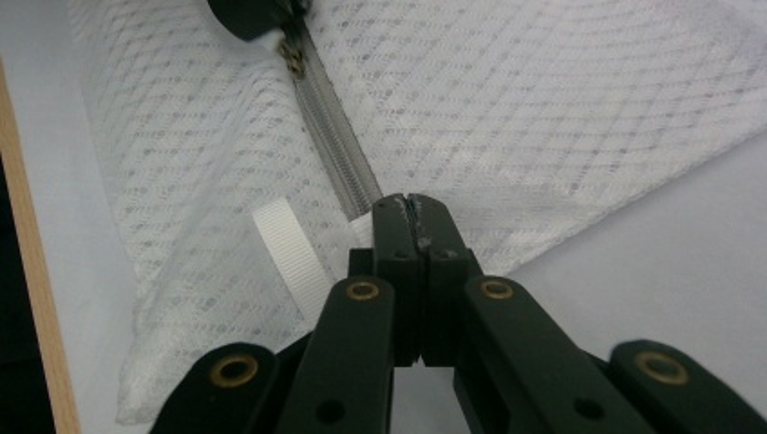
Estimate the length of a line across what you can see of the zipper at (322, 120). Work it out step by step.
Real size ~ 1.3 cm
Edges: (308, 127), (343, 111)
Size in the image = sqrt((343 - 308)**2 + (127 - 111)**2) = 38 px
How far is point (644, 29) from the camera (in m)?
0.126
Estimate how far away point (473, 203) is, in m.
0.104
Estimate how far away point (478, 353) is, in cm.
6.4
